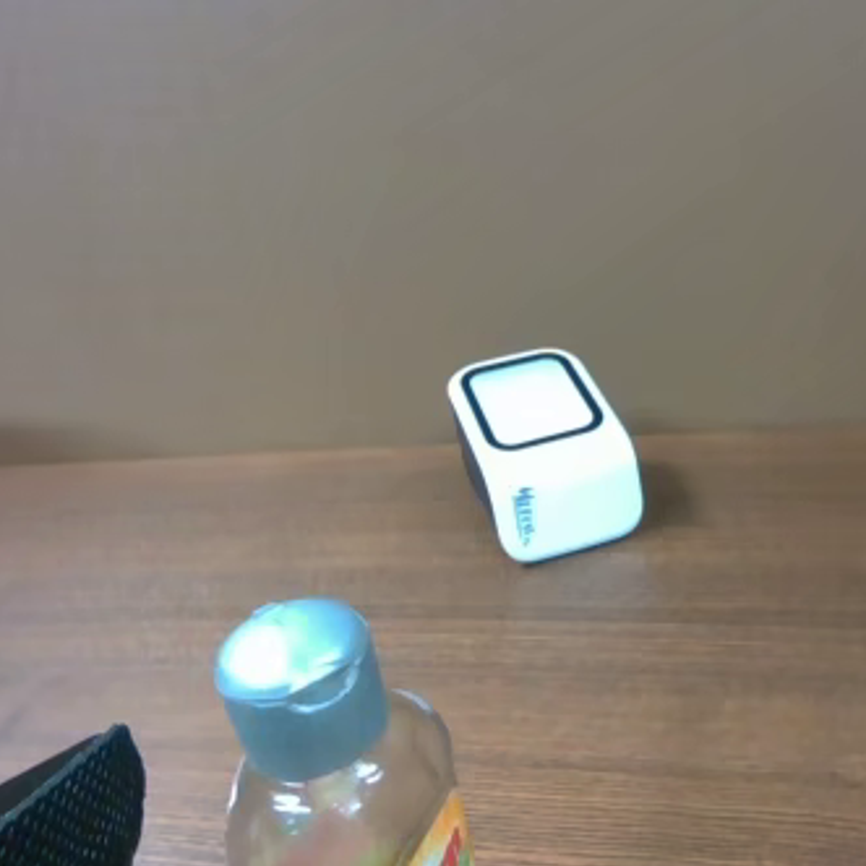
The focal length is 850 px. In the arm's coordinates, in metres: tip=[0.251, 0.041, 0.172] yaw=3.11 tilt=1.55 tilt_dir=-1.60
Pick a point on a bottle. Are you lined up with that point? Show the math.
Bottle: at (353, 864)
Spot straight below the gripper: below the image
Error right in the image ≈ -0.051 m
Error up in the image ≈ 0.052 m
Image right, in the arm's axes = (cos(yaw), sin(yaw)) = (cos(3.11), sin(3.11)) = (-1.000, 0.032)
Image up, in the arm's axes = (-sin(yaw), cos(yaw)) = (-0.032, -1.000)
Move = error right × image right + error up × image up = -0.051 × (-1.000, 0.032) + 0.052 × (-0.032, -1.000) = (0.049, -0.054) m
Goal = tip + move = (0.251, 0.041) + (0.049, -0.054) = (0.300, -0.013) m
Distance to move = √(0.049² + (-0.054)²) = 0.073 m
Lined up (within 0.02 m)? 0.073 ≥ 0.02, so no
